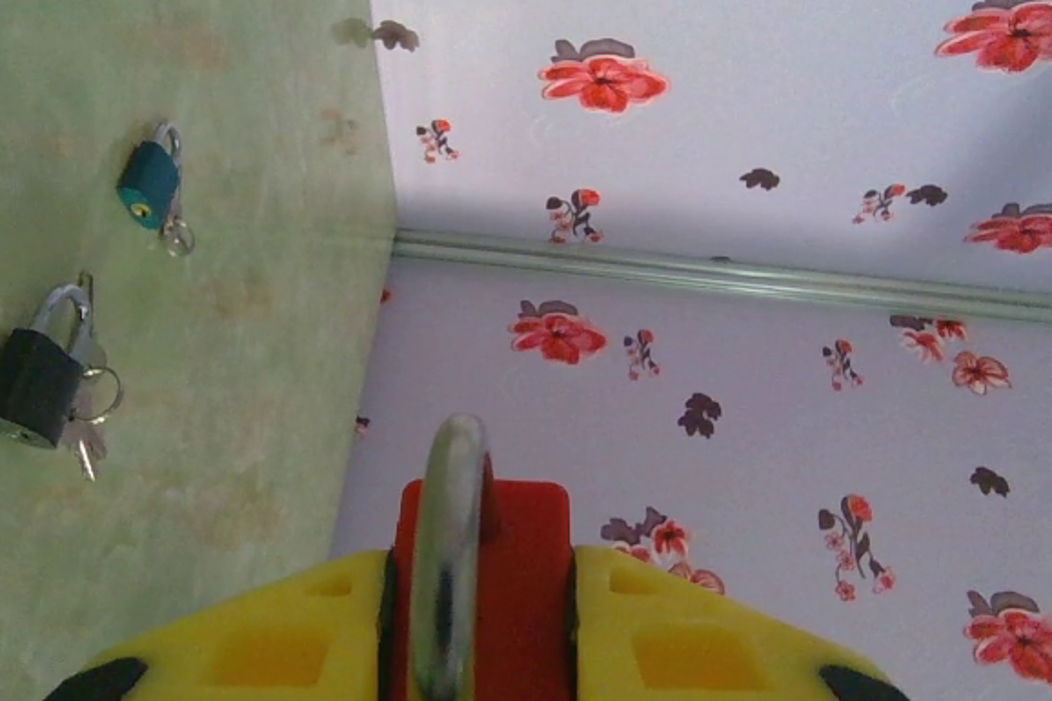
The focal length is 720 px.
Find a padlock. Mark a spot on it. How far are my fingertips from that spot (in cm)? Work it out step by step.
Where the fingertips would meet: pixel (477, 545), depth ~ 9.5 cm
Padlock: pixel (35, 377), depth ~ 21.2 cm
Ahead = object depth - fingertip depth = 21.2 - 9.5 = 11.7 cm
Right of the fingertips ~ -13.1 cm
Down from the fingertips ~ -1.3 cm
Distance = sqrt(ahead**2 + right**2 + down**2) = sqrt(11.7**2 + (-13.1)**2 + (-1.3)**2) = 17.6 cm
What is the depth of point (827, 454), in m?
0.816
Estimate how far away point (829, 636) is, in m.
0.728
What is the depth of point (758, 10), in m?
0.592
